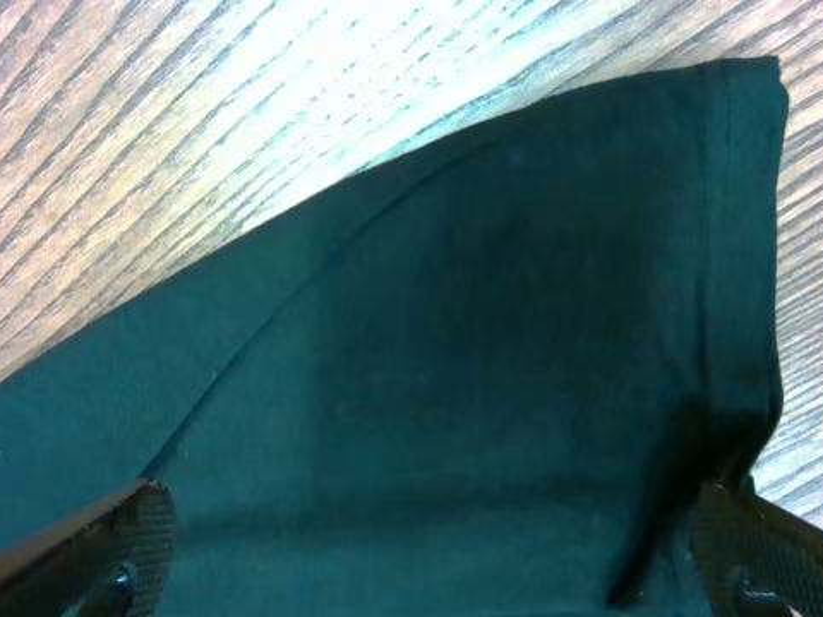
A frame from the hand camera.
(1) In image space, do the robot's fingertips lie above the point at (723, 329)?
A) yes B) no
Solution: B) no
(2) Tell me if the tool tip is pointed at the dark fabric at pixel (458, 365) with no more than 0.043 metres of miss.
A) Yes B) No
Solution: A) Yes
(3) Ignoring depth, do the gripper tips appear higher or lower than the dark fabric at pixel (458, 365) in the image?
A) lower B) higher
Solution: A) lower
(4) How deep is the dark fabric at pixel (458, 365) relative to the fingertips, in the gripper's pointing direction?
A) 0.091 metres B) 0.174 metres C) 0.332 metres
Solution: A) 0.091 metres
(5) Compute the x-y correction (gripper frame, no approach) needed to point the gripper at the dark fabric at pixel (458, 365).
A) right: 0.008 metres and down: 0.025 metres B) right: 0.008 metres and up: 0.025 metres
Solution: A) right: 0.008 metres and down: 0.025 metres
